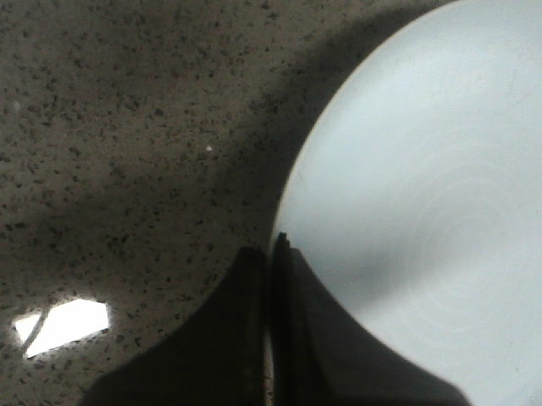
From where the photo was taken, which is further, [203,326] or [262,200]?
[262,200]

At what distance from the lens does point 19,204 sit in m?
0.140

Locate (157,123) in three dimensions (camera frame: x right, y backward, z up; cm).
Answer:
(-4.1, -15.0, 2.2)

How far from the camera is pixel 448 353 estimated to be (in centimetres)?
17.2

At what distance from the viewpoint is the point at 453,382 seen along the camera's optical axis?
0.172 m

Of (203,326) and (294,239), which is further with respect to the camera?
(294,239)

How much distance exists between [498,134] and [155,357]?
0.156 meters

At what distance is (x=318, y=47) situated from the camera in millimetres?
164

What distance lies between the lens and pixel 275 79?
160 mm

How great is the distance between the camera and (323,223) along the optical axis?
14.6cm

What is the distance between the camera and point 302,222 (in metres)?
0.143

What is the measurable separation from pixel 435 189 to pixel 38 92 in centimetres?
14.7

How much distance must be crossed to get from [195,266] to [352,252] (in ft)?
0.191

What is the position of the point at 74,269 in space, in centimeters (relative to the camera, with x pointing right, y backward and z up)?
(-6.8, -14.4, -2.9)

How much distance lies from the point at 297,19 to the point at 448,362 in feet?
0.499

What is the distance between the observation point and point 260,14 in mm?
159

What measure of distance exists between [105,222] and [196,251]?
0.033 metres

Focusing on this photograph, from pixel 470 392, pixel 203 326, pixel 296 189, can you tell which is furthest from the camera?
pixel 470 392

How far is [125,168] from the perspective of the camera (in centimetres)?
14.8

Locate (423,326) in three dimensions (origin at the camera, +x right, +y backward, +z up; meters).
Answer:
(0.060, -0.167, -0.057)

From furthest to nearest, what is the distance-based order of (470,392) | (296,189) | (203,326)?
1. (470,392)
2. (296,189)
3. (203,326)

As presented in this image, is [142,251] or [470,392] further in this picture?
[470,392]
